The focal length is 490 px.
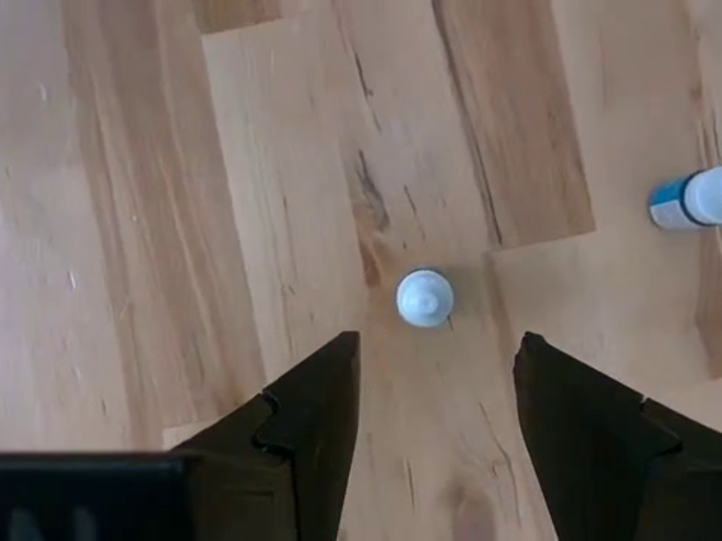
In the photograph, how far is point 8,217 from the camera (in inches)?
7.77

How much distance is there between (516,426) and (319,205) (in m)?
0.11

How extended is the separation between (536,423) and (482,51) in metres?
0.14

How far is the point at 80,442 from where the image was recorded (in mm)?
195

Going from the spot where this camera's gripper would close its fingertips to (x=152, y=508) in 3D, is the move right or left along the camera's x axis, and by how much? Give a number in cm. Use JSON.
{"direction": "left", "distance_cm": 3.5}

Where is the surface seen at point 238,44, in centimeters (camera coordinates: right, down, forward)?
(-4.6, -8.6, 19.0)

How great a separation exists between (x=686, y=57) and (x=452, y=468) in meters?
0.18

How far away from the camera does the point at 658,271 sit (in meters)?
0.17

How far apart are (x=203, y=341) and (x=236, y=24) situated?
0.12 metres

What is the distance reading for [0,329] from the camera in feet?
0.65

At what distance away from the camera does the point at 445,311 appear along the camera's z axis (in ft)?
0.48

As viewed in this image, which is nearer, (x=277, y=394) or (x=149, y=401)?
(x=277, y=394)

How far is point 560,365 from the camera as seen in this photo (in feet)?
0.28

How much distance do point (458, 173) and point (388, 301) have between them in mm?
55

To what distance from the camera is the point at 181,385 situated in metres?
0.19

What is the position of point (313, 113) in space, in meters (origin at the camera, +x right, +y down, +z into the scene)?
(-0.017, -0.059, 0.187)

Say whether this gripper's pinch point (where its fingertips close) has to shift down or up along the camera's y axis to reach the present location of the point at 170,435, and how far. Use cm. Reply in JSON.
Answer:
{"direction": "down", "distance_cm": 4.3}

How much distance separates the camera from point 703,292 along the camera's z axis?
17.3 cm

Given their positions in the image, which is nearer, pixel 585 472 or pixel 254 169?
pixel 585 472

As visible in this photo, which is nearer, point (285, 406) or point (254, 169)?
point (285, 406)

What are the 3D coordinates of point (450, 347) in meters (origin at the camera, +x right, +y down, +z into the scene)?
(0.034, 0.029, 0.182)

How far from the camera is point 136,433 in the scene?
19.3 cm

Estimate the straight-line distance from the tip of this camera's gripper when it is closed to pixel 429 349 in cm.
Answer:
7.6

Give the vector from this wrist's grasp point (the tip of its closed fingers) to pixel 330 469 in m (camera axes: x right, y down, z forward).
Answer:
(-0.024, 0.011, -0.033)

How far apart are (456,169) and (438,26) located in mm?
55
